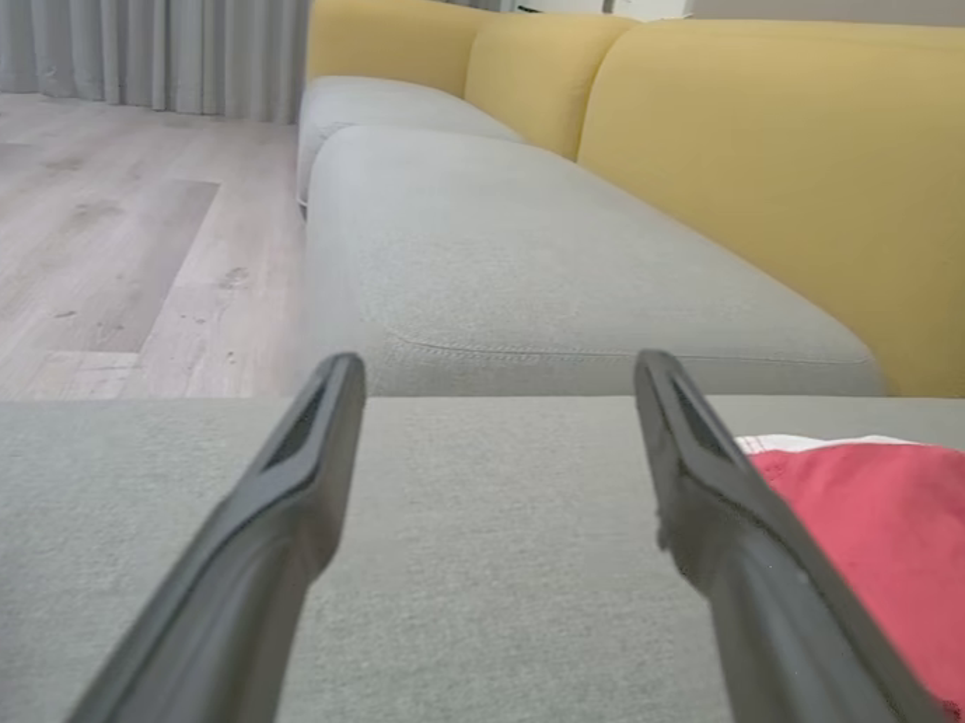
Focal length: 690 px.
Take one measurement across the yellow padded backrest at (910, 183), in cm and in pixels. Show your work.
Real size ≈ 41.9 cm
Edges: (886, 376), (931, 28)
Size in the image = sqrt((931 - 886)^2 + (376 - 28)^2) = 351 px
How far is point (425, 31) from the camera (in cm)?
259.2
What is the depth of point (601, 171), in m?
1.513
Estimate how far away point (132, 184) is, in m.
2.019
